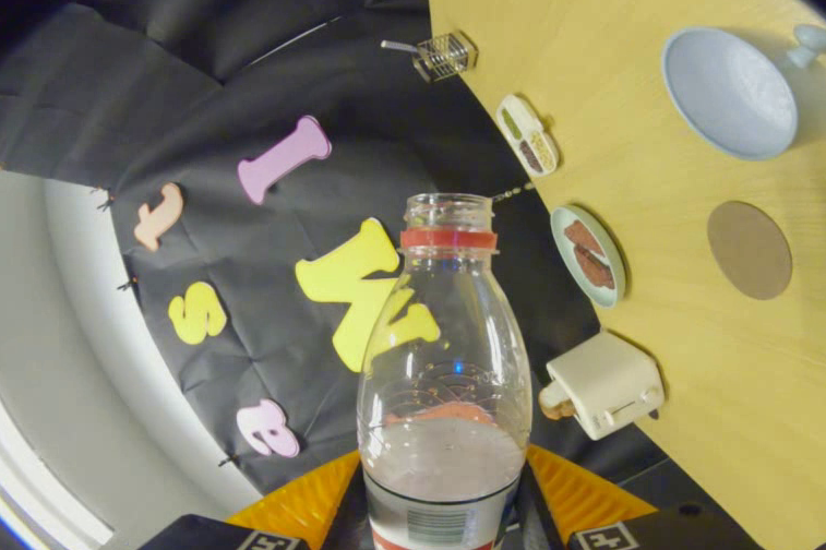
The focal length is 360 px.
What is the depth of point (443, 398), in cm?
9.8
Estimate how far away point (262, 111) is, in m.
0.830
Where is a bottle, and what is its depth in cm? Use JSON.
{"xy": [447, 386], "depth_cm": 9.9}
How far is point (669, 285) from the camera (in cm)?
41.4
